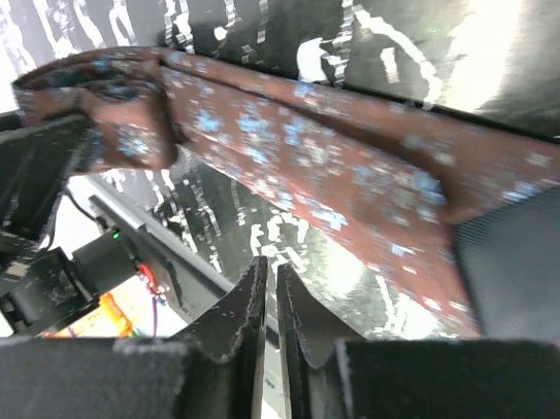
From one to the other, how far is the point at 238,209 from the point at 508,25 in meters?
0.184

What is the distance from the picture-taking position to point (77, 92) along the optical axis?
221 millimetres

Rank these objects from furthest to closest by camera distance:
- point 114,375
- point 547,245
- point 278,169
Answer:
point 278,169 > point 547,245 > point 114,375

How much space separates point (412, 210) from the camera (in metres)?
0.145

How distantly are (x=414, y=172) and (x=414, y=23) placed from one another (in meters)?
0.047

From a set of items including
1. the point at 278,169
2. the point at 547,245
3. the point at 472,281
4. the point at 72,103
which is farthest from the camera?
the point at 72,103

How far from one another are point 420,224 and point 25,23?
0.437 meters

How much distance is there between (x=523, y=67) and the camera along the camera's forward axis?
4.18 inches

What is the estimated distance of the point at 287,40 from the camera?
0.161m

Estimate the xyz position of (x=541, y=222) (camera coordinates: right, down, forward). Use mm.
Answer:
(78, 4, 120)

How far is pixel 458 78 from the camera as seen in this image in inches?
4.72

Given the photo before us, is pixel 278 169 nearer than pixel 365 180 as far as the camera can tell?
No

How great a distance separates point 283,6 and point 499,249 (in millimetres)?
117

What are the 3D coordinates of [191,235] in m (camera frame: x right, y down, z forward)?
(-0.076, 0.022, 0.344)

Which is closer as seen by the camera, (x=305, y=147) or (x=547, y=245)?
(x=547, y=245)

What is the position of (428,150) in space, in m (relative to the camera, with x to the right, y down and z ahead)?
(0.049, -0.020, 0.135)

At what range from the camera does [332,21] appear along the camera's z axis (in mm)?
142

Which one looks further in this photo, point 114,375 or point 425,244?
point 425,244

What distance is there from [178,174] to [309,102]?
0.166m

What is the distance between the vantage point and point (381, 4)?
0.414 feet

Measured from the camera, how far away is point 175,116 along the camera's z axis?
0.237 metres

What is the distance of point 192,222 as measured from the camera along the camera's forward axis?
0.329m

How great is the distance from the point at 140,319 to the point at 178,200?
20.12 inches
